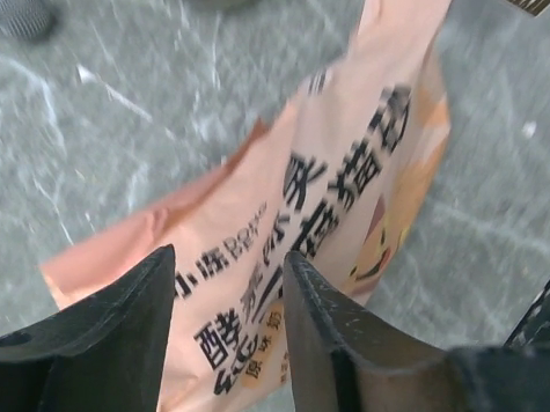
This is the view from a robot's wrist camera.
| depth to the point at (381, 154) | 20 cm |
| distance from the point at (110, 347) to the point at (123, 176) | 33 cm |
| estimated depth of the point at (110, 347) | 8 cm |
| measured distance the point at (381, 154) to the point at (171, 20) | 30 cm |
